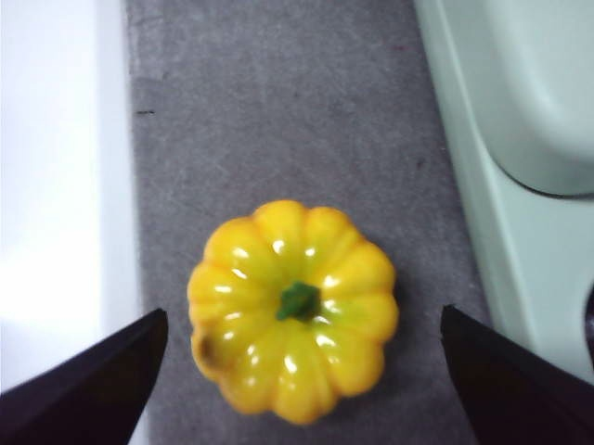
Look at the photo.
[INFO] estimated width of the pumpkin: 70 mm.
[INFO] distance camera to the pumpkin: 133 mm.
